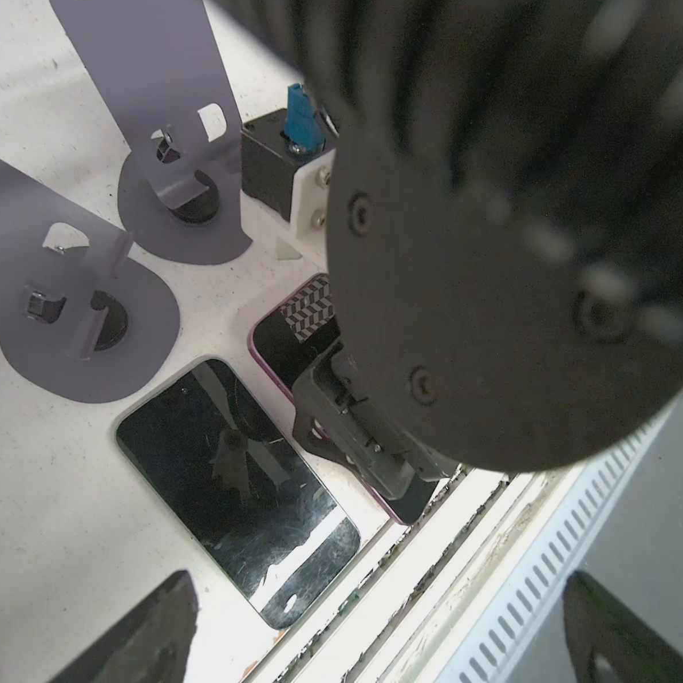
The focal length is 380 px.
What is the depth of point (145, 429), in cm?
22.1
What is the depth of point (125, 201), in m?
0.24
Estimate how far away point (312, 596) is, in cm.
23.6
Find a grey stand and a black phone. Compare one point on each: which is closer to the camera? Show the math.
Grey stand: pixel (145, 40), depth ≈ 16.3 cm
Black phone: pixel (202, 441), depth ≈ 22.9 cm
Depths: 16.3 < 22.9
Closer: grey stand
